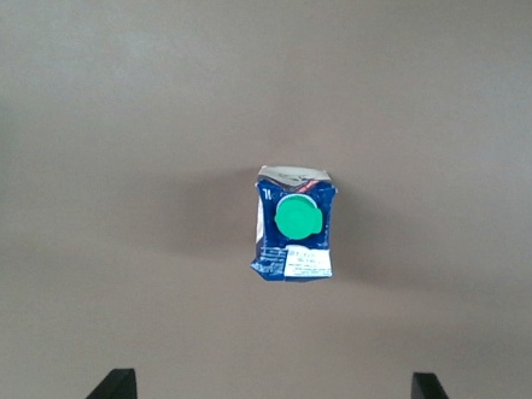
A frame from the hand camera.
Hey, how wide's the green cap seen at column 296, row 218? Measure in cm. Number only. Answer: 3.5
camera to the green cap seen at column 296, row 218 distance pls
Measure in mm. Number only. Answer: 342
